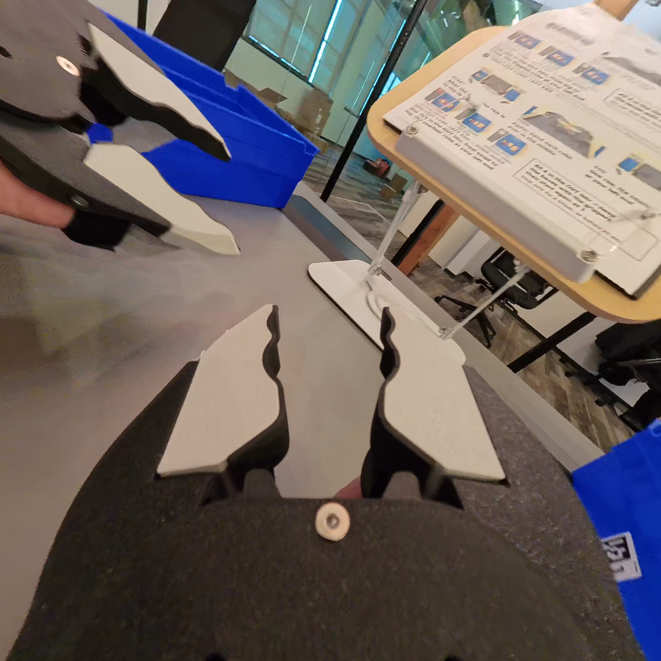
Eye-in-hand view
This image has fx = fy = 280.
From the camera's viewpoint, is the surface at 559,407 closer in than the blue bin at 250,143? Reply YES or NO.
NO

From the camera, how far is the sheet at 536,125?
0.280 m

What's the z-distance of the surface at 580,268 from the camera?
0.221 m

Report the depth value at the surface at 483,124.
0.285 m

Can you tell if the surface at 446,418 is closer to the camera than the surface at 642,343? Reply YES or NO.
YES

i need the depth for the surface at 112,97
0.146 m

At what distance from the camera does the surface at 59,280 appear?
0.180 m

How far does the blue bin at 250,143 sit from the sheet at 536,125?
0.308 m

